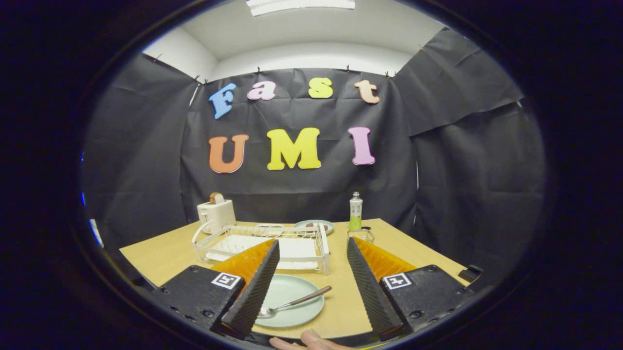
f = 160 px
The real-world distance between pixel x=374, y=199 and the dish rack @ x=295, y=249 is approximately 72 centimeters.
Weighing pixel x=337, y=198 against the dish rack @ x=295, y=249 for camera distance, the nearer is the dish rack @ x=295, y=249.
The Euclidean distance from pixel x=369, y=275 to pixel x=229, y=84 measures 156 centimeters.
The vector from pixel x=337, y=198 to pixel x=185, y=174 has a length of 116 centimeters.
In this image, the depth of pixel x=374, y=199 is roughly 103 centimeters.
